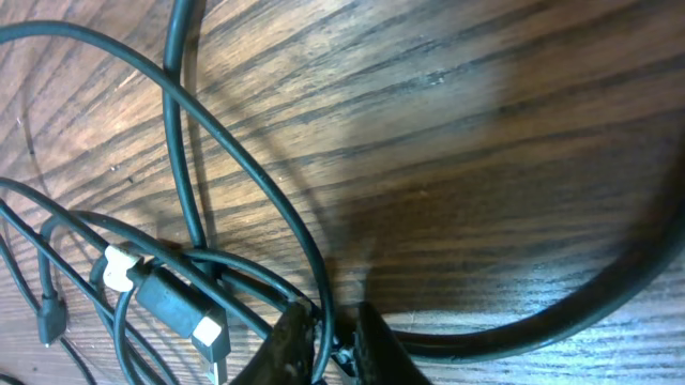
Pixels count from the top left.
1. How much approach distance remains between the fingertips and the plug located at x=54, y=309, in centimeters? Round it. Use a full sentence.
The along-axis distance from the fingertips to the plug located at x=54, y=309 works out to 6cm.
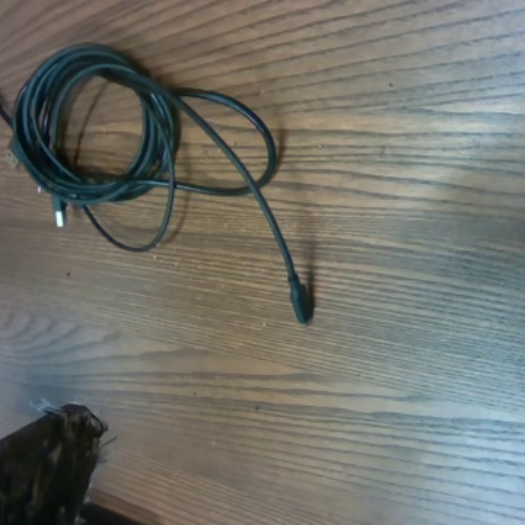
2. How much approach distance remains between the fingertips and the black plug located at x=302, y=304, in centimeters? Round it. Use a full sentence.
The along-axis distance from the fingertips to the black plug located at x=302, y=304 works out to 18cm.
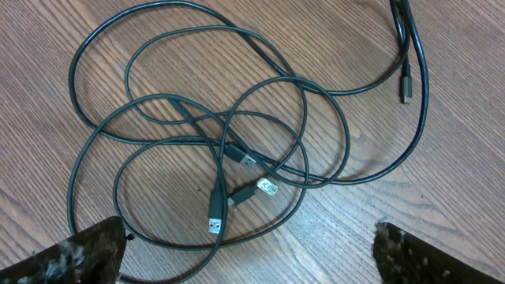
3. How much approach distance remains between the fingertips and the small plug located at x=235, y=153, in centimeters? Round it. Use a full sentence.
The along-axis distance from the fingertips to the small plug located at x=235, y=153 works out to 14cm.
